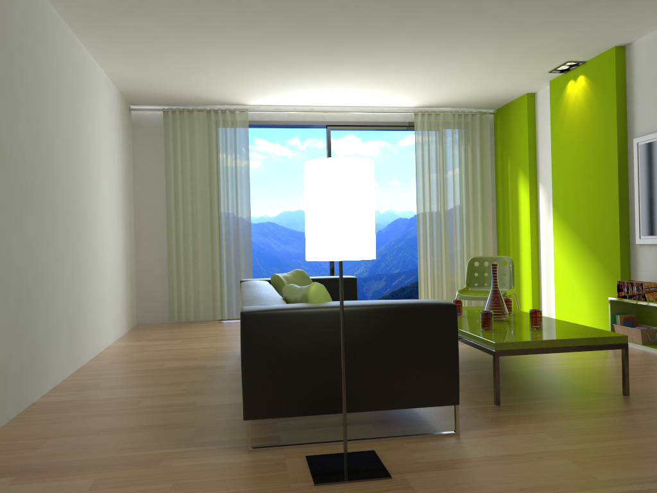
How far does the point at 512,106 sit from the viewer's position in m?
7.09

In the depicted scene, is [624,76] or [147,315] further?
[147,315]

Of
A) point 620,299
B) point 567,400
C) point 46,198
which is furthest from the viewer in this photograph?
point 620,299

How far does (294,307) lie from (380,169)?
11224 millimetres

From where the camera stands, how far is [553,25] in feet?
15.2

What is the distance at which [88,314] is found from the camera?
471cm

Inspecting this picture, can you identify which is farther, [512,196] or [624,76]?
[512,196]

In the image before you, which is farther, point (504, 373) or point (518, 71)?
point (518, 71)

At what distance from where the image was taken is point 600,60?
5359 millimetres

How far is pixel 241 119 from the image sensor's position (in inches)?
275

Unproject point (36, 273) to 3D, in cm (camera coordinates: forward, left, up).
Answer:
(354, 182, -17)

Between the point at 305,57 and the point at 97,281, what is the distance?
9.04 ft

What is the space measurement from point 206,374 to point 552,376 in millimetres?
2378

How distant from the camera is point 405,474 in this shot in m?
2.23

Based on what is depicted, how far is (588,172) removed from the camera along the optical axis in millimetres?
5592

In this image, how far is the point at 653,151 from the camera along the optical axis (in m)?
4.80

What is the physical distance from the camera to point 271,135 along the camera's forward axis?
43.7 feet

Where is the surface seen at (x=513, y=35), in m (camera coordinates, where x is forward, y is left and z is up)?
(4.81, -1.57, 1.78)

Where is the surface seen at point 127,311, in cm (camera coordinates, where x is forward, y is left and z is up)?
(635, 224, -72)

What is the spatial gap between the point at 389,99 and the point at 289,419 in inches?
190

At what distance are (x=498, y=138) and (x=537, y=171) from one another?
97cm

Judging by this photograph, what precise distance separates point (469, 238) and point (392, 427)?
499 centimetres

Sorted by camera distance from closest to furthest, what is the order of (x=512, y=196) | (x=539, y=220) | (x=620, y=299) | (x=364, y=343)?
(x=364, y=343) < (x=620, y=299) < (x=539, y=220) < (x=512, y=196)
